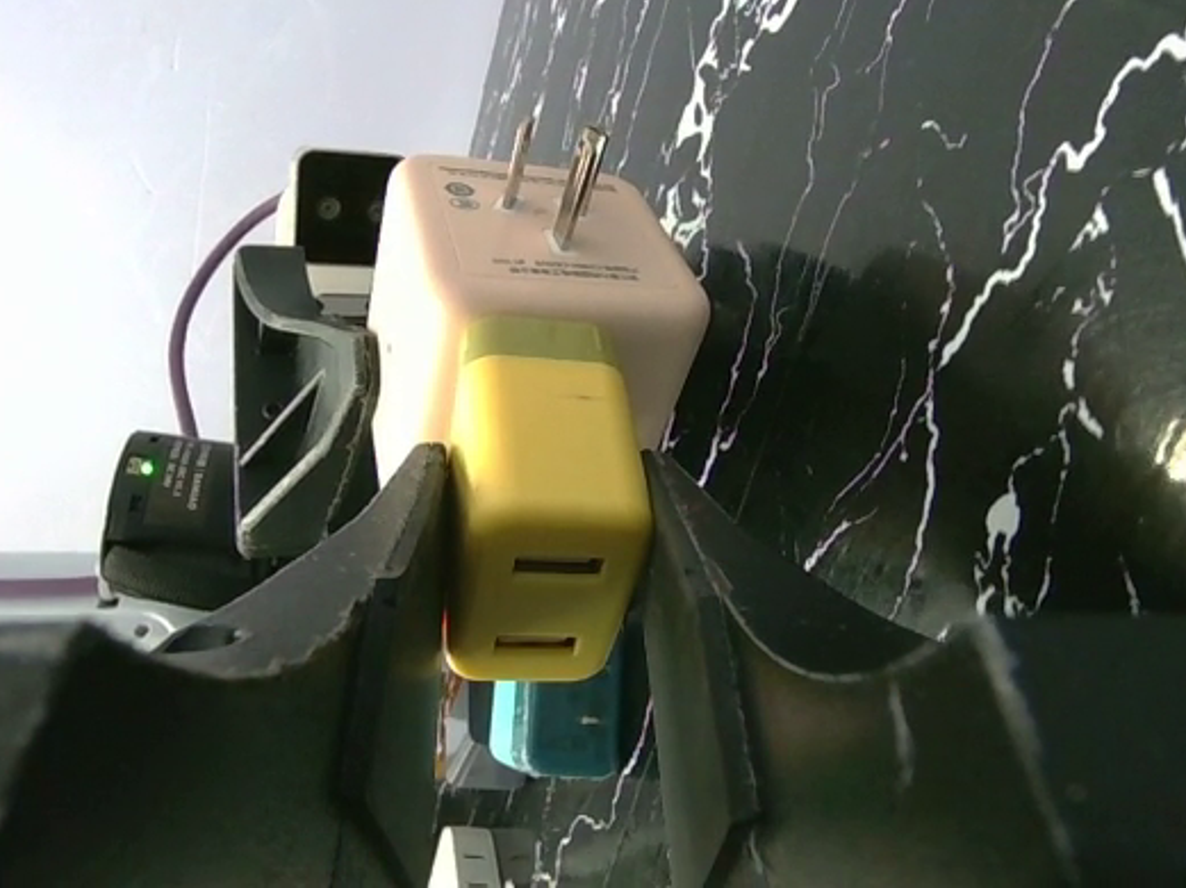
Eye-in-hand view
width (the yellow plug located at (554, 511)) - 2.6cm
est. length of the yellow plug located at (554, 511) - 5.6cm
